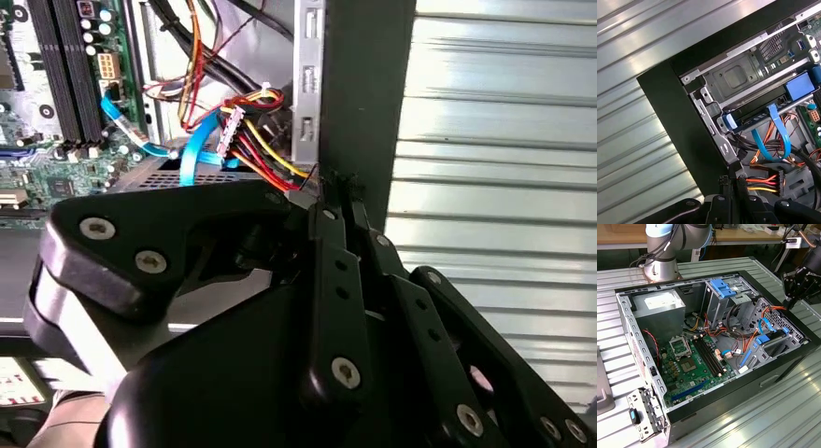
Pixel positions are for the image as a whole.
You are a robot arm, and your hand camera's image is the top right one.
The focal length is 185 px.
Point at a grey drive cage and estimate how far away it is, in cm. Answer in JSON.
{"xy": [733, 79], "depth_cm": 34.7}
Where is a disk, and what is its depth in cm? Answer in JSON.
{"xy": [757, 114], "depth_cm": 20.2}
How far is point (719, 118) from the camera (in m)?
0.195
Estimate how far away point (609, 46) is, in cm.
34.1
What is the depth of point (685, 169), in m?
0.359
